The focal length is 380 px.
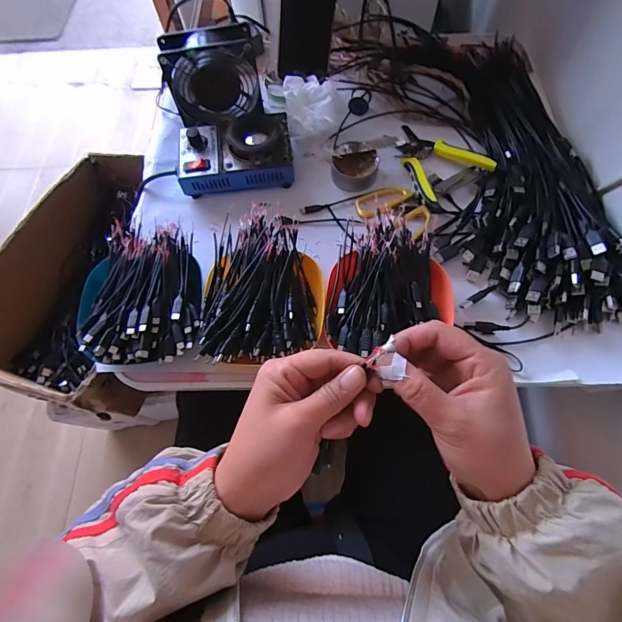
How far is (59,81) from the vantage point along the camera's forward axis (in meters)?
1.38

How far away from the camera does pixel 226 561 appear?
0.809 feet

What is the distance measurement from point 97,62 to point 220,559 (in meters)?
1.77

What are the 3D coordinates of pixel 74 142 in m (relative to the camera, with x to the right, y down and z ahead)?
(-0.808, -0.575, 1.301)

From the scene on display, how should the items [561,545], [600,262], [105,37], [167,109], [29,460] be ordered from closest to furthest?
[561,545] < [600,262] < [167,109] < [29,460] < [105,37]

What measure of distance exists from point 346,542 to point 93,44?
1.87m

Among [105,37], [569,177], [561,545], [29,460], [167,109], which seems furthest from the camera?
[105,37]

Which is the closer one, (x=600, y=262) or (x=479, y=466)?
(x=479, y=466)

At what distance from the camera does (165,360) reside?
0.40 meters

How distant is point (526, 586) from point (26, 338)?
0.83 meters

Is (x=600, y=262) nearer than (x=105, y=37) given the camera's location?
Yes

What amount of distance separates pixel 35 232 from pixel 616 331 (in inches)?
35.70

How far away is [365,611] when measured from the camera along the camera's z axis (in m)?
0.25

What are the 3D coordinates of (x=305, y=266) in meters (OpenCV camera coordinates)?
(-0.007, -0.052, 0.444)

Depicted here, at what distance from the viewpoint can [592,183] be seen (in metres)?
0.48

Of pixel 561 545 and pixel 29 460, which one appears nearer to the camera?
pixel 561 545

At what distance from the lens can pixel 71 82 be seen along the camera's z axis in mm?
1383

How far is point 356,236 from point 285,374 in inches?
9.13

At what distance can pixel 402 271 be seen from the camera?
0.42 m

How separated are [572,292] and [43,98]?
5.535 feet

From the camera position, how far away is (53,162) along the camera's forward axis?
49.22 inches

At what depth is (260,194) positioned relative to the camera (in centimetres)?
50.3

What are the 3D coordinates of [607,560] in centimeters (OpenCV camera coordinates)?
(16.6, 14.0, 21.3)
